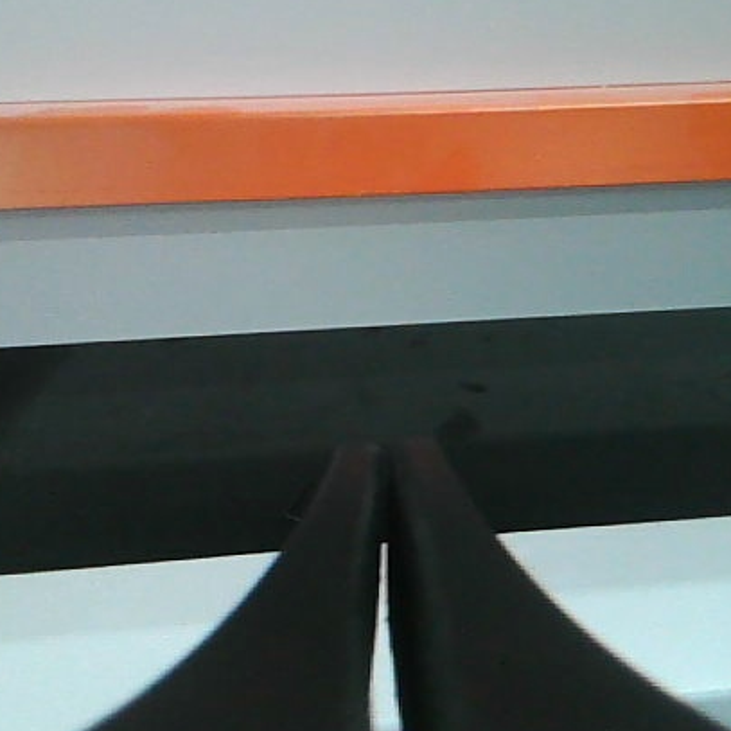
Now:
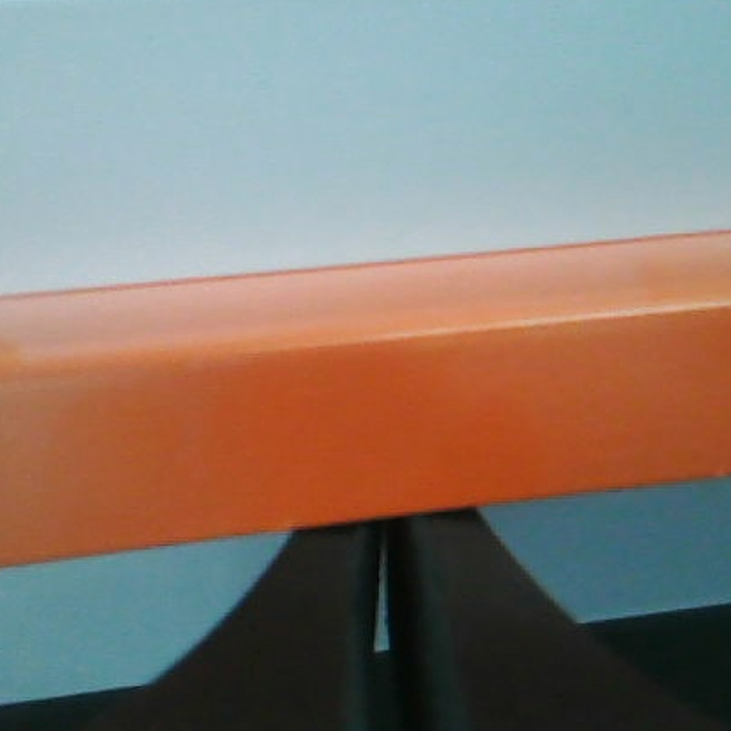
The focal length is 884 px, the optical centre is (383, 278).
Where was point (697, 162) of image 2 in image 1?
[583, 35]
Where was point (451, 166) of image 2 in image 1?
[451, 29]
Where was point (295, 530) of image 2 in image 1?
on the gripper
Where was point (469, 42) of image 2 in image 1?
out of view
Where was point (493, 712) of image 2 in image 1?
on the gripper
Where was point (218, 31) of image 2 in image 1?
out of view
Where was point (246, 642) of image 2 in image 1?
on the gripper
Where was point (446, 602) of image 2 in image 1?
on the gripper
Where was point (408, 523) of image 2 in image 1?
on the gripper
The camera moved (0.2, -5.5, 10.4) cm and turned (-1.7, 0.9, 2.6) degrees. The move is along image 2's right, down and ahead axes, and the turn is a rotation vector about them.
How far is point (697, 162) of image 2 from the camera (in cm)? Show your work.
Match in image 1: (583, 35)
Lens distortion: small
Without the rotation = (583, 35) rotated by (1.7, -0.9, -2.6) degrees = (558, -1)
Parallax in y = -1 - 162 = -163 px
Pixels from centre = -1 - 278 = -279 px
Depth = (focal length · move down - pixels from centre · move ahead) / parallax = (884 · (-5.5) - (-279) · 10.4) / (-163) = (-4862 - (-2901.6)) / (-163) = -1960.4 / (-163) = 12.0 cm
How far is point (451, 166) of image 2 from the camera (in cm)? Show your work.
Match in image 1: (451, 29)
Lens distortion: small
Without the rotation = (451, 29) rotated by (1.7, -0.9, -2.6) degrees = (426, -2)
Parallax in y = -2 - 166 = -168 px
Pixels from centre = -2 - 278 = -280 px
Depth = (focal length · move down - pixels from centre · move ahead) / parallax = (884 · (-5.5) - (-280) · 10.4) / (-168) = (-4862 - (-2912)) / (-168) = -1950 / (-168) = 11.6 cm
